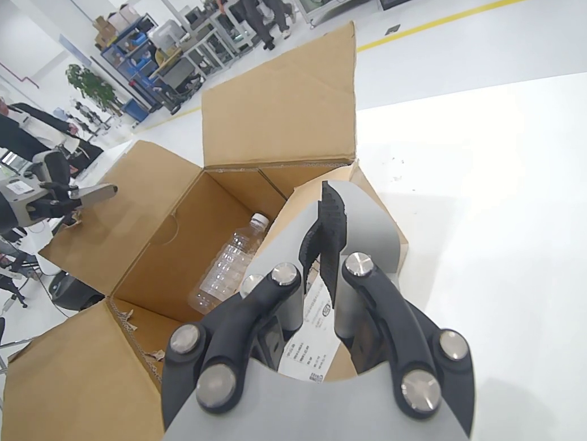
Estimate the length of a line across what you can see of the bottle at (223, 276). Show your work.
True span ≈ 18.3 cm
Opposite edges: (199, 312), (265, 217)
Span in the image = sqrt((265 - 199)^2 + (312 - 217)^2) = 116 px
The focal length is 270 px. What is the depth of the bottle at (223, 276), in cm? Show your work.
Distance = focal length * true span / span in the image = 270 * 18.3 / 116 = 42.6 cm
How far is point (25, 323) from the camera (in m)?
2.494
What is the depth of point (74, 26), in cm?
401.3
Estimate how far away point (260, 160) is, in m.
0.345
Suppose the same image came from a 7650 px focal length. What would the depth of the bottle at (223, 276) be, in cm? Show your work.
Distance = focal length * true span / span in the image = 7650 * 18.3 / 116 = 1206.9 cm
